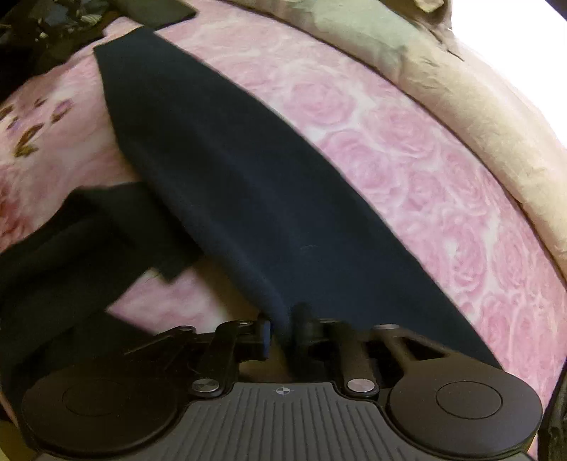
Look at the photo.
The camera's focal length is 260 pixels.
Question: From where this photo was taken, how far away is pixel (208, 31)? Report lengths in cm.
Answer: 36.6

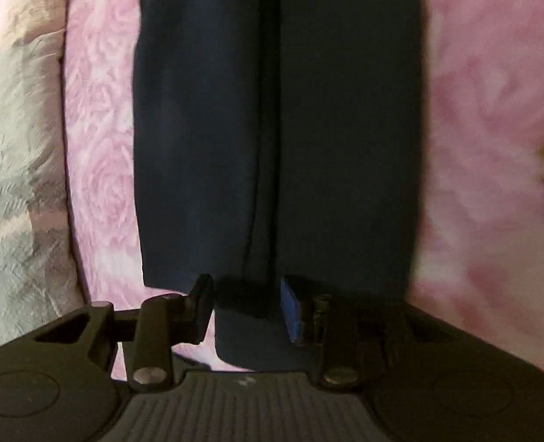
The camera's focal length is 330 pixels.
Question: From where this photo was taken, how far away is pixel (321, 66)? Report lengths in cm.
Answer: 13.7

